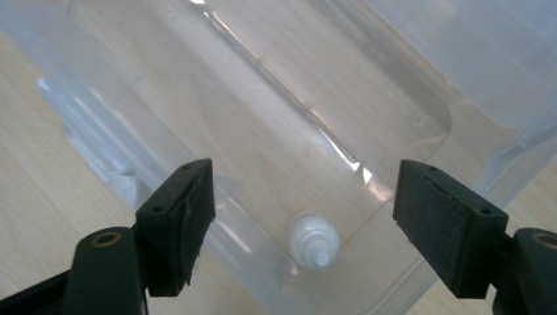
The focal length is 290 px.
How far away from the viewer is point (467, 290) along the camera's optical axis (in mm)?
71

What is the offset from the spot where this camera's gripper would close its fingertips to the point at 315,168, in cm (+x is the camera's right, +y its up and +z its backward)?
(2.1, -0.2, -11.6)

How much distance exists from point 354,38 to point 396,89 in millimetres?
55

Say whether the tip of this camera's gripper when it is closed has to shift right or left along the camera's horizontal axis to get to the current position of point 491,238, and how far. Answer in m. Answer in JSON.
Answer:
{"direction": "right", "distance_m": 0.042}

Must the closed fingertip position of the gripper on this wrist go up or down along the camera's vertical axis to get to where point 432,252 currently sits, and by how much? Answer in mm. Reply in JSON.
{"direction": "down", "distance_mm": 21}

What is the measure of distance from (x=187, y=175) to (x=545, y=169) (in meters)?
0.281

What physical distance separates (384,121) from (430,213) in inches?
6.32

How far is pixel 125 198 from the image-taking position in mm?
175

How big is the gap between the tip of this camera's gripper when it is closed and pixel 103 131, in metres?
0.094

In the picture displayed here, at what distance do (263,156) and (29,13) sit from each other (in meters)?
0.235

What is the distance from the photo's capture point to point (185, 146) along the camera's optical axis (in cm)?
23.1

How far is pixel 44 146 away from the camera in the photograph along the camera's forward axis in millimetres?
233

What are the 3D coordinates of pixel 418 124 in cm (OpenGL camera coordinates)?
(11.4, 2.7, -23.0)

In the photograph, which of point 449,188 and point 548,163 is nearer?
point 449,188

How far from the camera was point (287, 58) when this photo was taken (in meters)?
0.236

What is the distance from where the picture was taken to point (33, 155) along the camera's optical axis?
0.232 metres

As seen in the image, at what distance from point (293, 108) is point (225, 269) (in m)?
0.139

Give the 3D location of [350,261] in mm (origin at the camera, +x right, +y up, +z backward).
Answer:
(56, -82, -222)

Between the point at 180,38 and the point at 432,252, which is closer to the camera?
the point at 432,252

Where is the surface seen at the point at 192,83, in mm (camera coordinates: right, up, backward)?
(-71, 61, -235)

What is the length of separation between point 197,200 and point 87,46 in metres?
0.232

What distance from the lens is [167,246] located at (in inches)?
2.68

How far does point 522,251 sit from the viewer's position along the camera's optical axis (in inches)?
2.37

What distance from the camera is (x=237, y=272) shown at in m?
0.222

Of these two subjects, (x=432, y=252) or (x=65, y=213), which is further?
(x=65, y=213)
